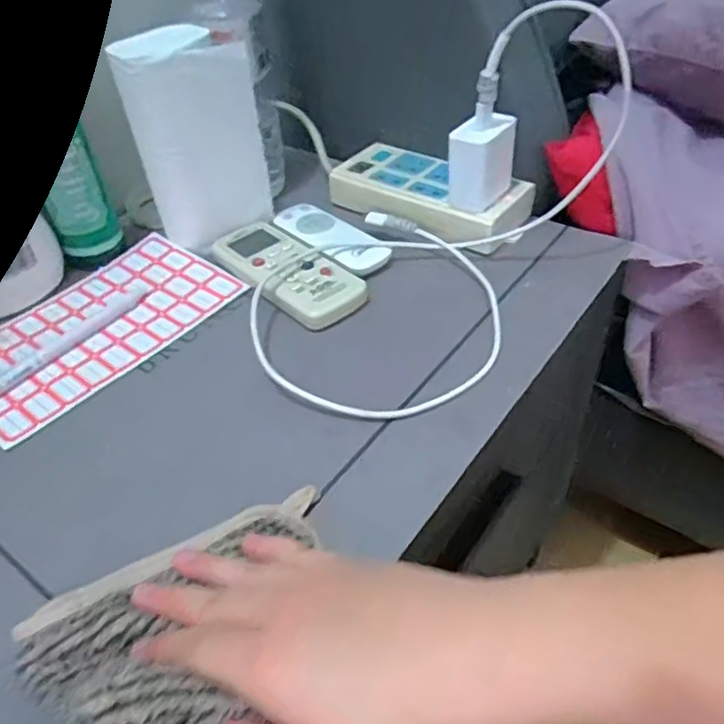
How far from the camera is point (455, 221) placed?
49.1 centimetres

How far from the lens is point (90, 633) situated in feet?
0.90

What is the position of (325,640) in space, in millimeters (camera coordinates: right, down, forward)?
(-13, 100, 226)

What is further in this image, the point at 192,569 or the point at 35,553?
the point at 35,553

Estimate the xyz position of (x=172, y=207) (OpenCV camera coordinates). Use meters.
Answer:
(-0.148, -0.121, 0.492)

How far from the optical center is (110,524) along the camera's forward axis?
0.35 meters

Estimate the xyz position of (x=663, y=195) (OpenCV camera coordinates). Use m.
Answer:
(0.243, -0.134, 0.509)

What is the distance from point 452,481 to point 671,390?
0.30m

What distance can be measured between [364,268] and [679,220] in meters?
0.26

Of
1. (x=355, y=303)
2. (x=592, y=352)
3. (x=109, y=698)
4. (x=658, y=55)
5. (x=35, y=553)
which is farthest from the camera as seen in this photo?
(x=592, y=352)

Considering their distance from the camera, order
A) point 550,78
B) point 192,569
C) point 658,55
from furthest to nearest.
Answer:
point 658,55 > point 550,78 > point 192,569

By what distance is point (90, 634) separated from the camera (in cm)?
27.3

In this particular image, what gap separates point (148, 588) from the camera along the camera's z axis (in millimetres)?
290

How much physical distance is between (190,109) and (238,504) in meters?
0.28

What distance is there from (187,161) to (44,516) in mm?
266

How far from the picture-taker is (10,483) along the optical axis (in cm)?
35.8

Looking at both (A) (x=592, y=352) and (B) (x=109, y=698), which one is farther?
(A) (x=592, y=352)

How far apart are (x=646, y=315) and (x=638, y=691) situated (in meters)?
0.37

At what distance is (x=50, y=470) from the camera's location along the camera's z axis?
36.5cm

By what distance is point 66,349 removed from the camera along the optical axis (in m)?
0.44

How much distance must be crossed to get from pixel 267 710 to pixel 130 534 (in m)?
0.16

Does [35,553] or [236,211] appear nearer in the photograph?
[35,553]

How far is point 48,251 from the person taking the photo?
48.6 cm
